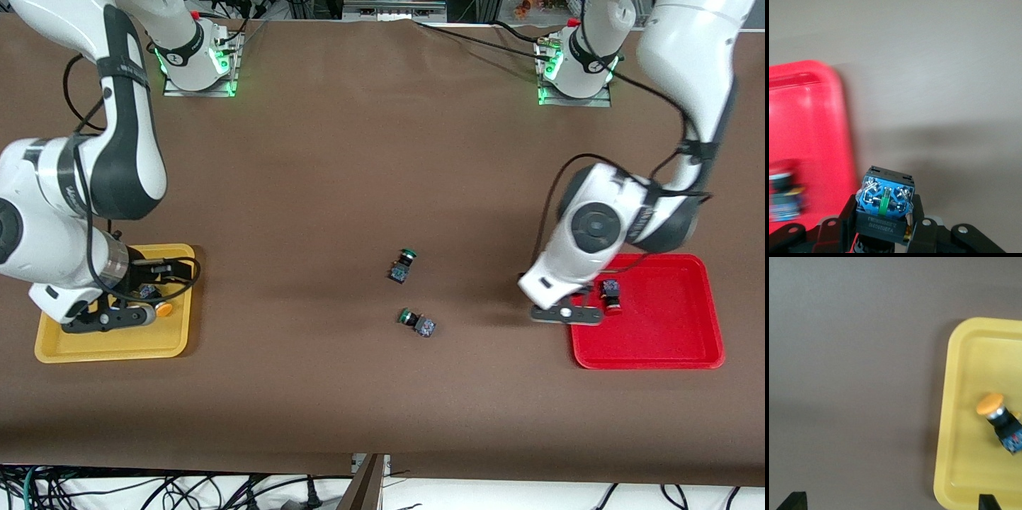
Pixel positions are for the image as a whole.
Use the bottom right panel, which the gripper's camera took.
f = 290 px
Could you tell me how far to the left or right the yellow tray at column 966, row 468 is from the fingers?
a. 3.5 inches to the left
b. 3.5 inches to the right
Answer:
b
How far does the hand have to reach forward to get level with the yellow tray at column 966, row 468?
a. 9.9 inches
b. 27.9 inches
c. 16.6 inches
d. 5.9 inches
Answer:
a
